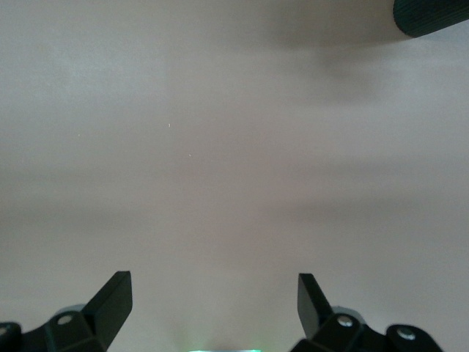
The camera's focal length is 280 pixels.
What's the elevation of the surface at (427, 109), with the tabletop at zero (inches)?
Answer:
0.0 in
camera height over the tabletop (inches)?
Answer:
21.4 in
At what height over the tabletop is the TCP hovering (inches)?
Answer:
15.7 in
